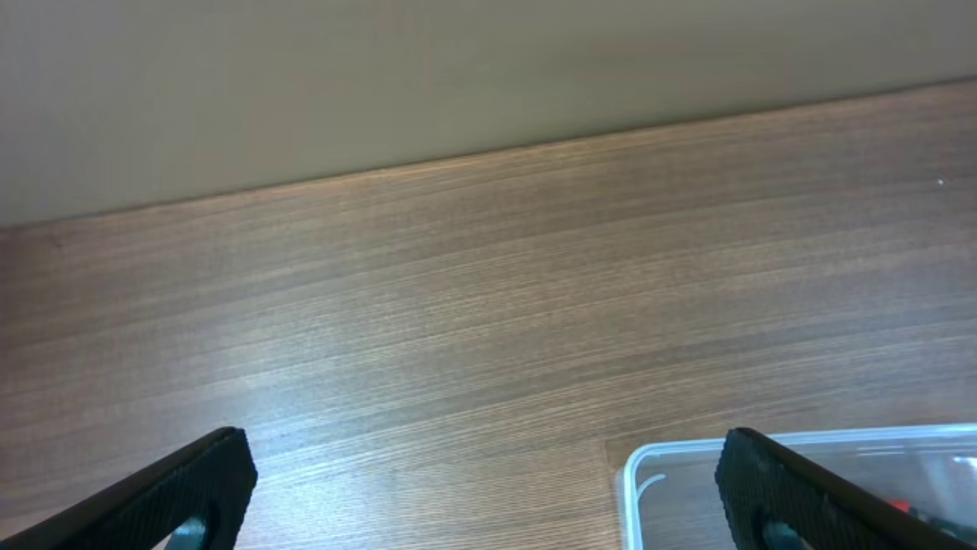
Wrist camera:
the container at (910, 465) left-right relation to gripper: Right.
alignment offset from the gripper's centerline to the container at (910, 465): 31.1 cm to the right, then 21.2 cm down.
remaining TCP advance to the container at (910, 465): 19.4 cm.
